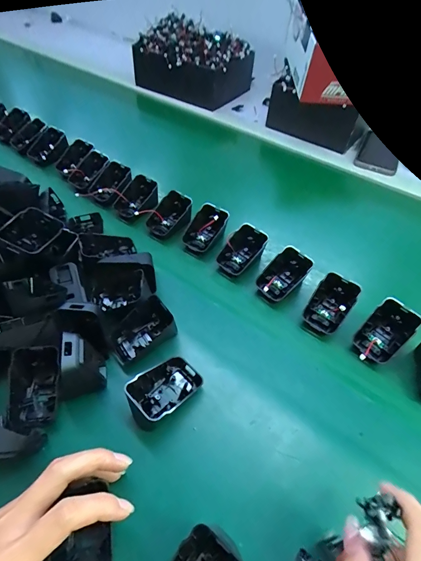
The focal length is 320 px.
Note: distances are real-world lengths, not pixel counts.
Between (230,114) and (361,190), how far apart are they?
0.34 metres

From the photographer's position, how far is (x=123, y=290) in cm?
37.6

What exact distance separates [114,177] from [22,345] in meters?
0.29

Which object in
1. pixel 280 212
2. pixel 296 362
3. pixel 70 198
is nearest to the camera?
pixel 296 362

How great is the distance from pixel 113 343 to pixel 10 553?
181 millimetres

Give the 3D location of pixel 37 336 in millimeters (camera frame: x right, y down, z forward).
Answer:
(-165, 54, 307)

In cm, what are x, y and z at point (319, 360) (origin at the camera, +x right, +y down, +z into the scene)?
(11.9, 8.7, 35.1)

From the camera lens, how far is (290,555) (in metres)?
0.24

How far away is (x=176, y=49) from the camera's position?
0.65 meters

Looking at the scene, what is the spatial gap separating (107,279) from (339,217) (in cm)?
58.7

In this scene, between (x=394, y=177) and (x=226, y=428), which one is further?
(x=394, y=177)

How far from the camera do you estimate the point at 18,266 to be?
334mm

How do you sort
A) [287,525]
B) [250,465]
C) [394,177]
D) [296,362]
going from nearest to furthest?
[287,525] < [250,465] < [296,362] < [394,177]

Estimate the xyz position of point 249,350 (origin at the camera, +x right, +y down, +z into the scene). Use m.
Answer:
(0.042, 0.076, 0.346)

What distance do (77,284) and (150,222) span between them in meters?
0.14

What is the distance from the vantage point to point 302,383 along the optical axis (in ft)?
1.07

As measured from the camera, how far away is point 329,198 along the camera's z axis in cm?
72.5

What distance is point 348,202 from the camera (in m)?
0.73

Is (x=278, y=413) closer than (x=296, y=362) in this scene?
Yes

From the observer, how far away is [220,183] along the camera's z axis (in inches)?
31.11

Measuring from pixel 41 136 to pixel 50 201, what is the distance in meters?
0.17

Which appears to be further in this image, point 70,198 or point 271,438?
point 70,198

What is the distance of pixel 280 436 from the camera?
0.29m
